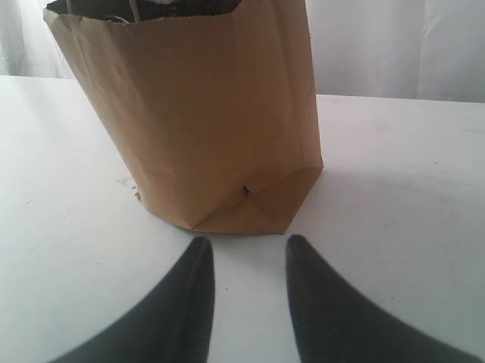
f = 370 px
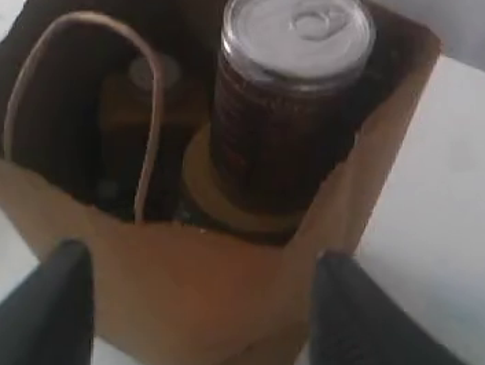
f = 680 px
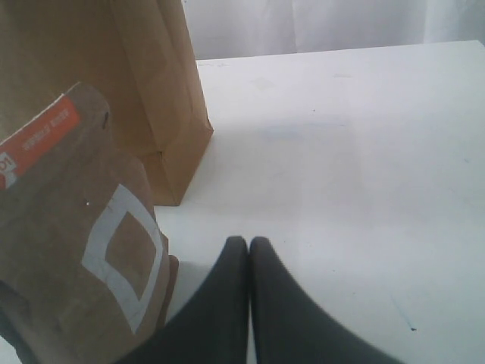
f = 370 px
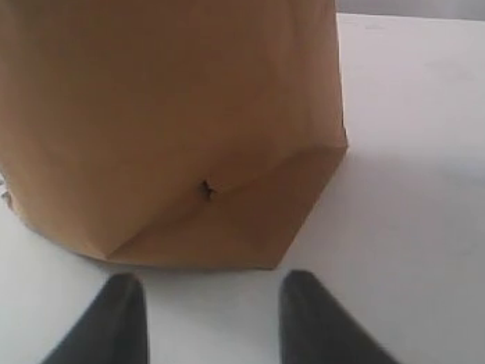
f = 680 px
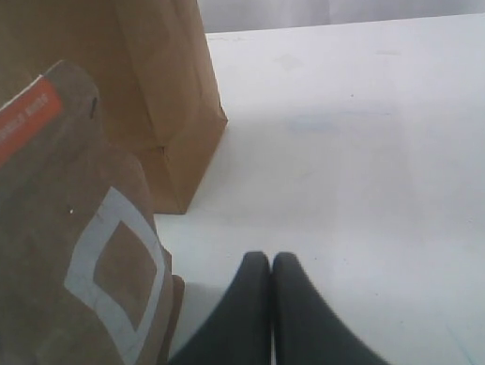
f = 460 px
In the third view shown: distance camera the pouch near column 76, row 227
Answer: ~19.2 cm.
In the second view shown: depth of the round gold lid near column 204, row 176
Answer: ~40.6 cm.
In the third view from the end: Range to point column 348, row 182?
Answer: ~38.3 cm.
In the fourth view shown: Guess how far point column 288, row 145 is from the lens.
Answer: ~41.7 cm.
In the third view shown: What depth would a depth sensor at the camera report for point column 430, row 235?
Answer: ~31.6 cm.
